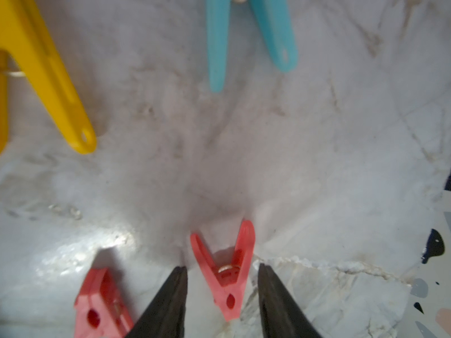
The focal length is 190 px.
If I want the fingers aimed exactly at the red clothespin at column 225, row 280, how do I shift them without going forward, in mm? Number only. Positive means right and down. (0, 3)
